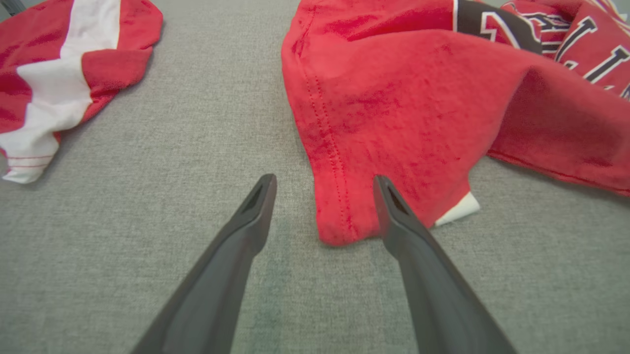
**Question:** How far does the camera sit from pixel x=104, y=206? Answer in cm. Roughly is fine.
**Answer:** Pixel x=104, y=206 sits about 13 cm away.

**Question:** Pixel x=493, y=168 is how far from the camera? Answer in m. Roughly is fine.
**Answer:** The camera is 0.14 m from pixel x=493, y=168.

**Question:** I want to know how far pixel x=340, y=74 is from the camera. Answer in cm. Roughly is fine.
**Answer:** 13 cm from the camera.

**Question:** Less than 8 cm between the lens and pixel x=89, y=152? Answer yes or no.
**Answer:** no

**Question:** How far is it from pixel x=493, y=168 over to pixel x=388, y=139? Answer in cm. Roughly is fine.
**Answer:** About 7 cm apart.

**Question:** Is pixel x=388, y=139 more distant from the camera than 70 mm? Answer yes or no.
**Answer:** yes

